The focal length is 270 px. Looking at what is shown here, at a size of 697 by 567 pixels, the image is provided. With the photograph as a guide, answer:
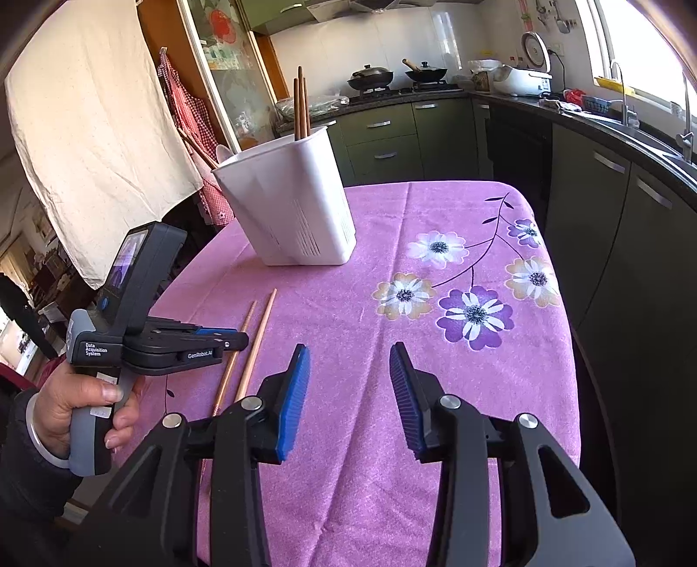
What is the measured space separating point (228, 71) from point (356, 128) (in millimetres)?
880

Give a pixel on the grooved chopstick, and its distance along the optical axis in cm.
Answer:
(251,312), 30.7 cm

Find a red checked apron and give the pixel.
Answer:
[187, 114]

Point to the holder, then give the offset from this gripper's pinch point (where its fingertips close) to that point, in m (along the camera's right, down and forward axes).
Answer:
(288, 205), offset (-0.064, -0.126, 0.150)

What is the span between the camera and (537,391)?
0.500ft

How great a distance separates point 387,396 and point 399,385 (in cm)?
10.4

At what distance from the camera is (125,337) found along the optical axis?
125 millimetres

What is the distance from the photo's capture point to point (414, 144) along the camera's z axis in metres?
1.53

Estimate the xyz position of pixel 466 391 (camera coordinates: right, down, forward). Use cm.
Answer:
(8.9, 7.7, 17.5)

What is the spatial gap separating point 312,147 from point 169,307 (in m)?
0.34

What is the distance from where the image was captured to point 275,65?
1.53 m

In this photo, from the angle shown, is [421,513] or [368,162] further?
[368,162]

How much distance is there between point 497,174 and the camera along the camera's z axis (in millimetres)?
1225

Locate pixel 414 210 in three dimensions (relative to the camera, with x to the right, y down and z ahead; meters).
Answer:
(0.101, -0.116, 0.381)

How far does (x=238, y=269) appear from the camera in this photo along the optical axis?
0.39 meters

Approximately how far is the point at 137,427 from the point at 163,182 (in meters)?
1.22

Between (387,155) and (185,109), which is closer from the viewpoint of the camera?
(185,109)

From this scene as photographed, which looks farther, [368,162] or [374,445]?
[368,162]

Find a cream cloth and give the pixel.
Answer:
(87,131)

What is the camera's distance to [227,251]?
455 millimetres

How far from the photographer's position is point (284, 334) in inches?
10.57
